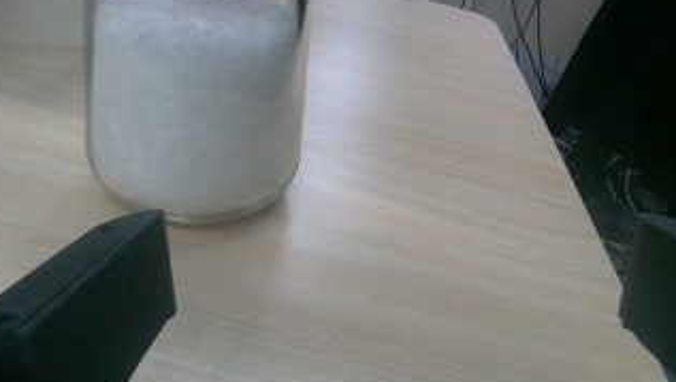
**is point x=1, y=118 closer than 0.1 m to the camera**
no

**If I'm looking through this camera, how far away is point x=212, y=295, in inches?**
approximately 6.5 in

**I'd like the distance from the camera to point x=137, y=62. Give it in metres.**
approximately 0.158 m

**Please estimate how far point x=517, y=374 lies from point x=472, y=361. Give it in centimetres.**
approximately 1.6 cm

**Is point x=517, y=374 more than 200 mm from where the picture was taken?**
no

